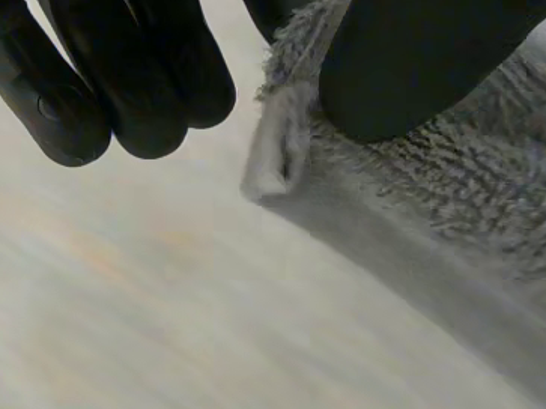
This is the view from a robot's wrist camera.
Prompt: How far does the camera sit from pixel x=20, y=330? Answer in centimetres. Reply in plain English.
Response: The camera sees pixel x=20, y=330 at a depth of 48 cm.

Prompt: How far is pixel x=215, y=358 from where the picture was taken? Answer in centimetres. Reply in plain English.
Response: Pixel x=215, y=358 lies at roughly 49 cm from the camera.

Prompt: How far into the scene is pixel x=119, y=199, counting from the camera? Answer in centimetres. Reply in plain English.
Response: The estimated depth of pixel x=119, y=199 from the camera is 49 cm.

